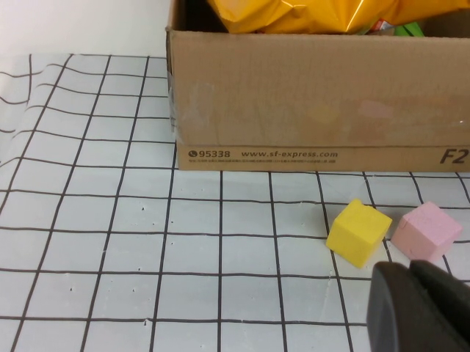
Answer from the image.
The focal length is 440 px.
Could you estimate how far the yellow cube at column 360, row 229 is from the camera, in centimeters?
36.6 centimeters
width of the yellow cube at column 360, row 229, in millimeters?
39 millimeters
